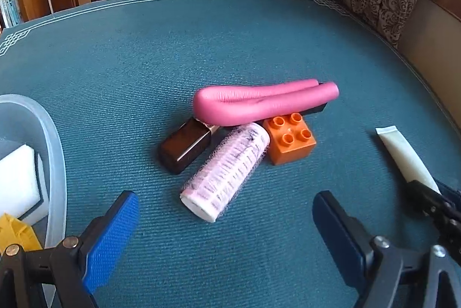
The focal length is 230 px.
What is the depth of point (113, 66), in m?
0.226
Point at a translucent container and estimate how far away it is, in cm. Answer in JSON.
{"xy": [53, 136], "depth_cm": 12.7}
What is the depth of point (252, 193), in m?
0.153
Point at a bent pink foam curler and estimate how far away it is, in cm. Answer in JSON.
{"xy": [264, 102], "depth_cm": 15.7}
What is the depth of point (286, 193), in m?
0.155
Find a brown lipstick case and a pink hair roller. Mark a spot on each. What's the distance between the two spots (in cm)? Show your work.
Brown lipstick case: pixel (186, 149), depth ≈ 14.9 cm
Pink hair roller: pixel (225, 170), depth ≈ 13.6 cm
Offset across the image ≈ 2.8 cm
Depth offset = 14.9 - 13.6 = 1.3 cm
Total distance = sqrt(offset across the image^2 + depth offset^2) = sqrt(2.8^2 + 1.3^2) = 3.1 cm
